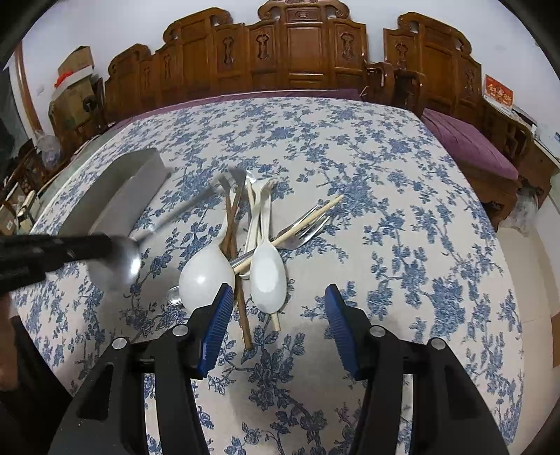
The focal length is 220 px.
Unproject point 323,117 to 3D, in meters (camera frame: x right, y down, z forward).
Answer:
(0.104, -0.273, 0.435)

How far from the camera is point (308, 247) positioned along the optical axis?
217 millimetres

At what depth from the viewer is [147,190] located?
28.1 centimetres

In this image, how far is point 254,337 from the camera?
16.4cm

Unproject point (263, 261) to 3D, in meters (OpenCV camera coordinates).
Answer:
(-0.013, 0.022, 0.184)

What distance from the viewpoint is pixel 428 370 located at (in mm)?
50

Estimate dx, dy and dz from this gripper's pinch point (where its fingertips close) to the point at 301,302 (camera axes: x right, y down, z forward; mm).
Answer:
(19, 21, 51)

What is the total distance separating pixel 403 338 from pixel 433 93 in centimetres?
139.7

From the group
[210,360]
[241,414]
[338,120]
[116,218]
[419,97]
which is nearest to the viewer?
[210,360]

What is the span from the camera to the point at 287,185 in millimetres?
281

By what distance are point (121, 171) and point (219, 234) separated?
11.22 inches

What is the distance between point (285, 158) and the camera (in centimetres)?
32.4

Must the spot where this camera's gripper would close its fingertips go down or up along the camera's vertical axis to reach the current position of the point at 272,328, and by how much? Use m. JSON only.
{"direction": "down", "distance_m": 0.040}

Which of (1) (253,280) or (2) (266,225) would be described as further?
(2) (266,225)

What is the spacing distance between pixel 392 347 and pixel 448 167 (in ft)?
1.329

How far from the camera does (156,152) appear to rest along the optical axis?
0.286 metres

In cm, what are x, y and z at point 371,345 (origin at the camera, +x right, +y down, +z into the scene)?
(3.5, 4.1, 6.8)

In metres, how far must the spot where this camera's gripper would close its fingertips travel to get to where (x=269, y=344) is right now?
0.060

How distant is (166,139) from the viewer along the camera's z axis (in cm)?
44.9

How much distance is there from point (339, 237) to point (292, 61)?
4.007ft

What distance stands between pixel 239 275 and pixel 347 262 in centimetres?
10.3

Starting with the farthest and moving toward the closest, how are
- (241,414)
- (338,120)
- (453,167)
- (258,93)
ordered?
(258,93) > (338,120) > (453,167) > (241,414)

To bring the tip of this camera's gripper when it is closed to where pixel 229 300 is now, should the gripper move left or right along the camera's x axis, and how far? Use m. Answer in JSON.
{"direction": "left", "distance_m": 0.028}

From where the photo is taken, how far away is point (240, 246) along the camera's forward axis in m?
0.224

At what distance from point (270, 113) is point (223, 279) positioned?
448 millimetres

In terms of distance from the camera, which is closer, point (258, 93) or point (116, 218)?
point (116, 218)

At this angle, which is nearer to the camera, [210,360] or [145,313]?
[210,360]
